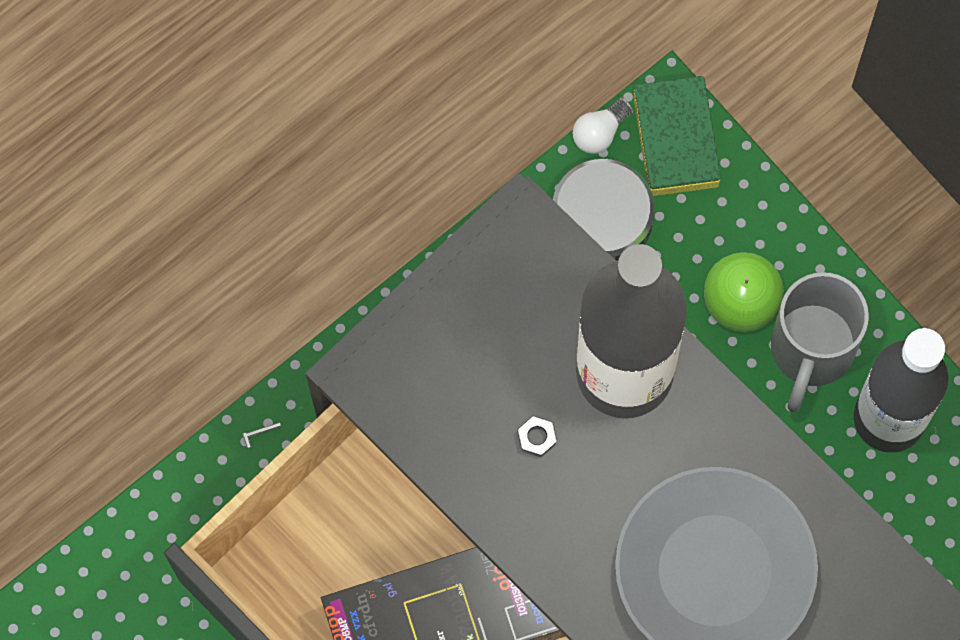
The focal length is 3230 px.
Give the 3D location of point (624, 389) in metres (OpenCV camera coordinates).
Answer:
(0.107, 0.052, 2.404)

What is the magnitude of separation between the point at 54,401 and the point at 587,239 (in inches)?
40.01

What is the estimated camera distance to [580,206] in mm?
2671

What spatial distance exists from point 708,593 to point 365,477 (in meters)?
0.329

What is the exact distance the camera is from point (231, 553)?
261.7 centimetres

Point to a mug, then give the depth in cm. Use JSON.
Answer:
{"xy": [818, 331], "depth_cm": 267.4}

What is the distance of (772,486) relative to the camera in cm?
245.7

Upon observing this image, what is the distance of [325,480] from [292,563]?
73mm

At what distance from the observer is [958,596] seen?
245.8 cm

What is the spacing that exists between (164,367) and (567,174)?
83.8 centimetres

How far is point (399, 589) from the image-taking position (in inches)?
101.06

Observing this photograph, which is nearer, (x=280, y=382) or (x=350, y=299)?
(x=280, y=382)

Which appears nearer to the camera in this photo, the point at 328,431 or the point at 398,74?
the point at 328,431

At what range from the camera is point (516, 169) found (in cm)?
344.7

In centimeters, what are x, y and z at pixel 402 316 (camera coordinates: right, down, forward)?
(-6.0, -0.3, 251.8)

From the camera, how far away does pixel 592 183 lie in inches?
105.34

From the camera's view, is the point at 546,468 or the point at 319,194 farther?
the point at 319,194

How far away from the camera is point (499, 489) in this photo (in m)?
2.482

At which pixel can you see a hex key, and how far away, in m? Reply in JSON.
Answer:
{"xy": [257, 432], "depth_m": 2.657}
